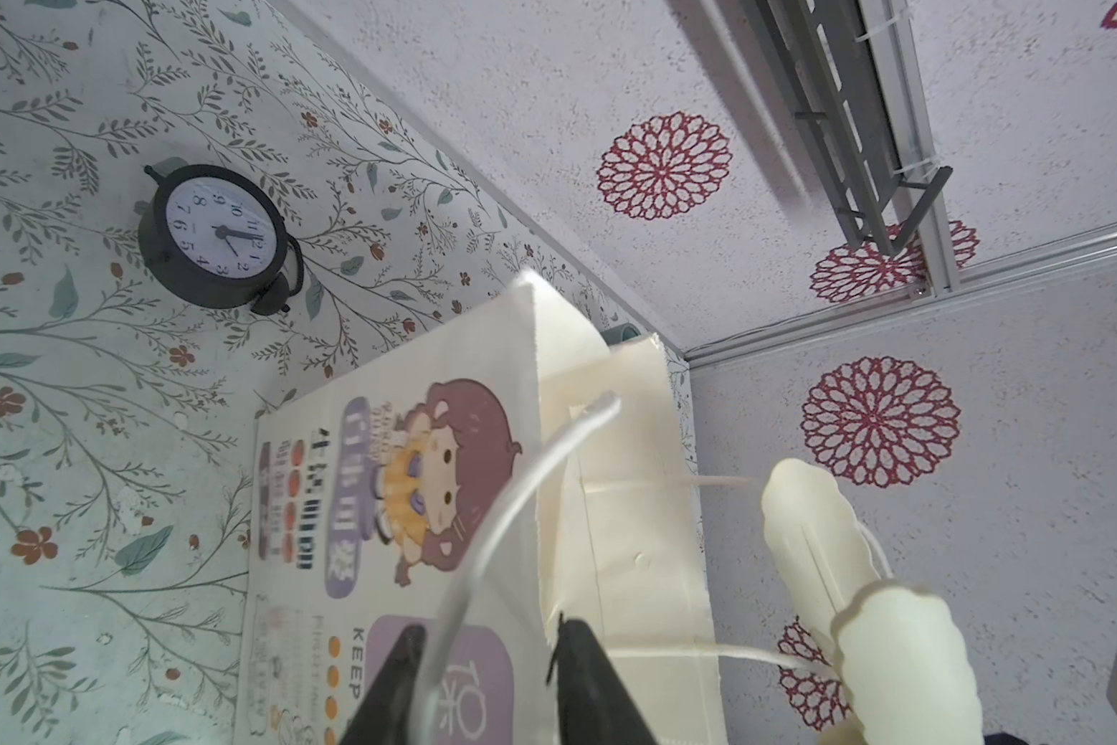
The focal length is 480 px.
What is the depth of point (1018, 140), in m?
0.554
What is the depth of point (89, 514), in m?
0.280
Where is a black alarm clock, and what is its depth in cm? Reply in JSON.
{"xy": [219, 241], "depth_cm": 34.0}
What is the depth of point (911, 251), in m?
0.721
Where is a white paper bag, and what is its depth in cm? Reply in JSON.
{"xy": [386, 459], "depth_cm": 23.1}
